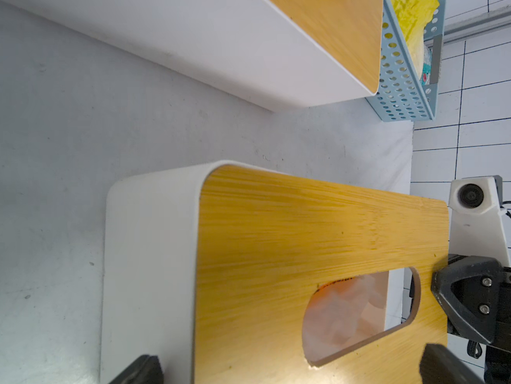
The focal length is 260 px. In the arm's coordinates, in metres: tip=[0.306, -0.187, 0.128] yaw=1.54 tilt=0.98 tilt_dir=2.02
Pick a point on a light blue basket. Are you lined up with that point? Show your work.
Light blue basket: pixel (404, 100)
Going straight down, the gripper lands at: (262, 356)
Gap right in the image ≈ 0.354 m
Gap up in the image ≈ 0.187 m
Image right, in the arm's axes = (cos(yaw), sin(yaw)) = (cos(1.54), sin(1.54)) = (0.031, 1.000)
Image up, in the arm's axes = (-sin(yaw), cos(yaw)) = (-1.000, 0.031)
Move = gap right × image right + gap up × image up = 0.354 × (0.031, 1.000) + 0.187 × (-1.000, 0.031) = (-0.176, 0.360) m
Goal = tip + move = (0.306, -0.187) + (-0.176, 0.360) = (0.130, 0.173) m
Length of the move = √((-0.176)² + 0.360²) = 0.401 m
Lined up (within 0.02 m)? 0.401 ≥ 0.02, so no
